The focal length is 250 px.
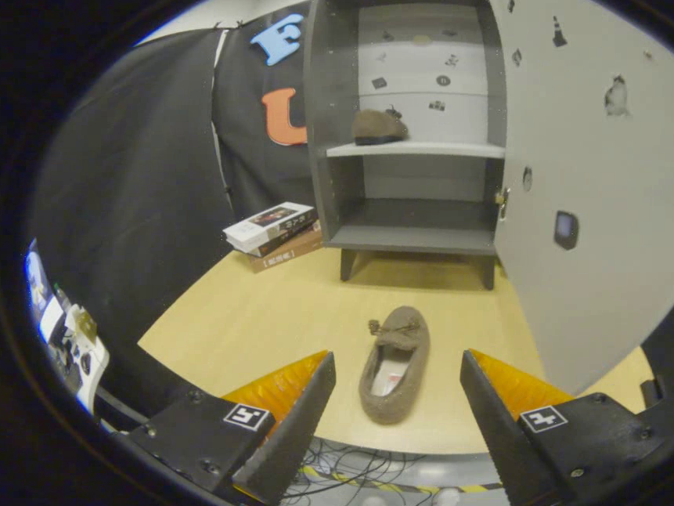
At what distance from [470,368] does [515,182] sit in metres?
0.329

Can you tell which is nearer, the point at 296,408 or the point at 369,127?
the point at 296,408

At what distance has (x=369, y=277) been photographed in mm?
618

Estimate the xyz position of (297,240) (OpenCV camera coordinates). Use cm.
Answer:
(-12.0, -4.4, 75.8)

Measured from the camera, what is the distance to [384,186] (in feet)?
2.276

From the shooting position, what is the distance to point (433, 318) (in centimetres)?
44.9

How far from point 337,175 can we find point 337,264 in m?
0.288

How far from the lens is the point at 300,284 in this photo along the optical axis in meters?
0.631

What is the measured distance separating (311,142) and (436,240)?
322mm

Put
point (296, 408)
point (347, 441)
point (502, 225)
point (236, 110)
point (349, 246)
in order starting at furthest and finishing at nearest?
point (236, 110) > point (349, 246) > point (502, 225) > point (347, 441) > point (296, 408)

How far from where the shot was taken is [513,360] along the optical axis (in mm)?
300

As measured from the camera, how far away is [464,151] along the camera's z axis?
13.48 inches

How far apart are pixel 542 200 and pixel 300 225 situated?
65.1 cm

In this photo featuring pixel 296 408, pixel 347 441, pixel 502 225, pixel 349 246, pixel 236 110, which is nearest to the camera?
pixel 296 408

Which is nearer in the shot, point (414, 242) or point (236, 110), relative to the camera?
point (414, 242)

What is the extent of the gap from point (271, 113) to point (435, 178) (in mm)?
714

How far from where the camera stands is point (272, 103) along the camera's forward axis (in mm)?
810

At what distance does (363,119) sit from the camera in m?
0.397

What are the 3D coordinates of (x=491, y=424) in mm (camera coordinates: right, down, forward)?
(56, 81, 64)

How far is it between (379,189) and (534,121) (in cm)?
52.1

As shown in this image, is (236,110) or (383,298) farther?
(236,110)

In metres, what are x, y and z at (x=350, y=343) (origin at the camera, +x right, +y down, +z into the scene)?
(0.018, 0.186, 0.430)

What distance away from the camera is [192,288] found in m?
0.680
